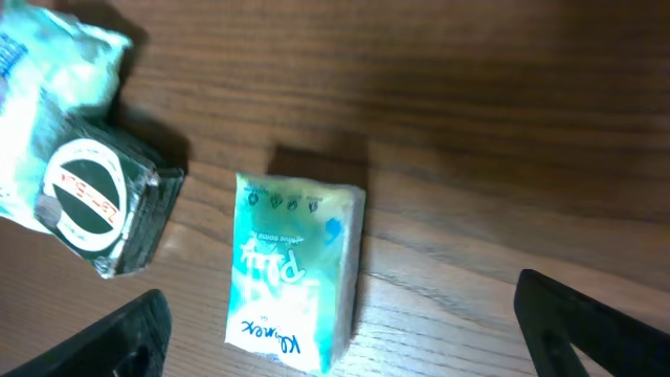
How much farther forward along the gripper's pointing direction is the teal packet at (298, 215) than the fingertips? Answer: 40mm ahead.
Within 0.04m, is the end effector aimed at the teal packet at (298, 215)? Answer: yep
